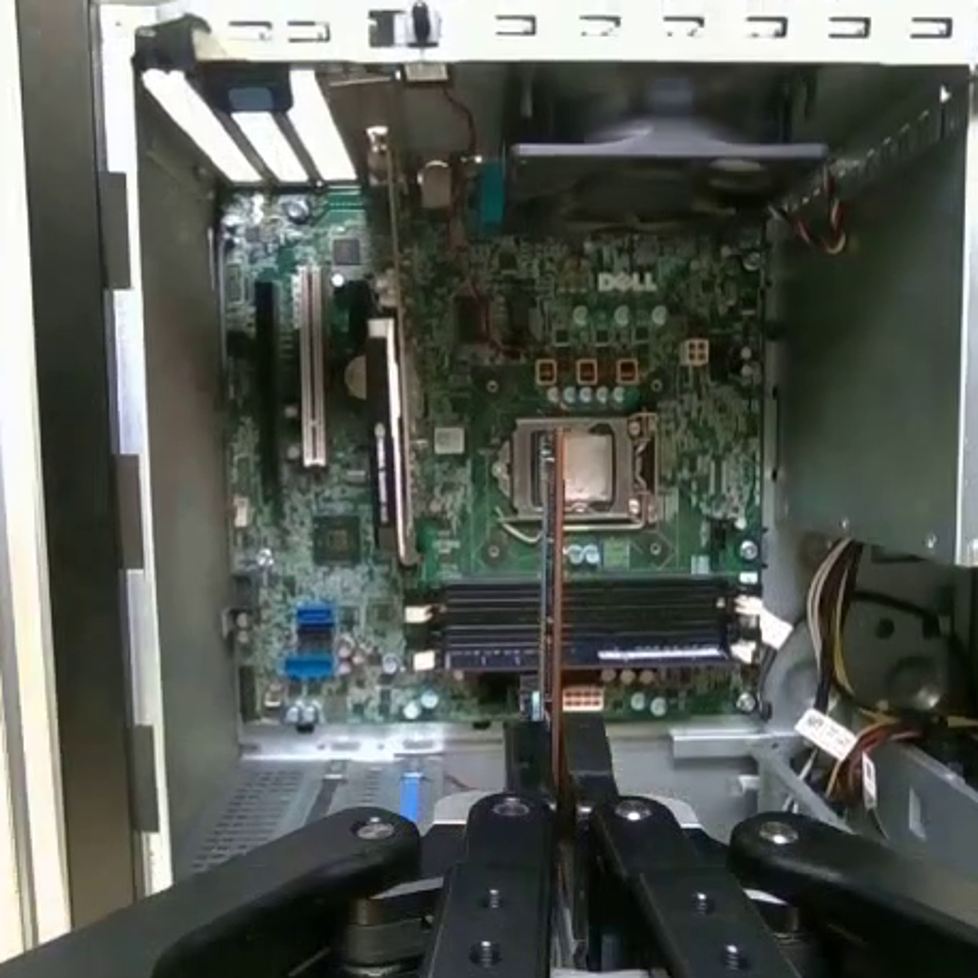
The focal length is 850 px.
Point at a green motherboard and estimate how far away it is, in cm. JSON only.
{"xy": [621, 341], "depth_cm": 38.5}
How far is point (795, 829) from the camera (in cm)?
11.4
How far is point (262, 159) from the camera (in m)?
0.34
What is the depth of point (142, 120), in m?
0.23
